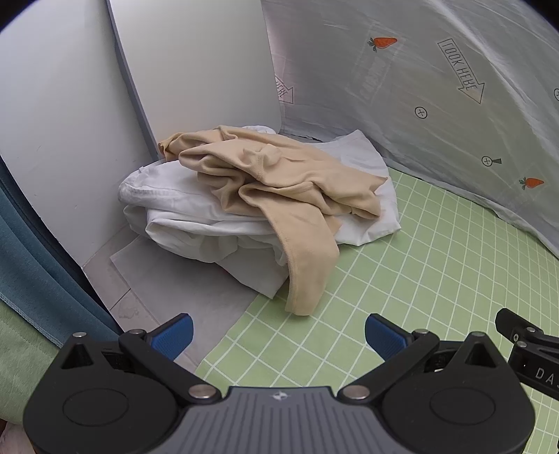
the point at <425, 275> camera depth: 408 millimetres
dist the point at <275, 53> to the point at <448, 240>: 652 millimetres
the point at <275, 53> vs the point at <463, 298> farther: the point at <275, 53>
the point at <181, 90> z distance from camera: 425 millimetres
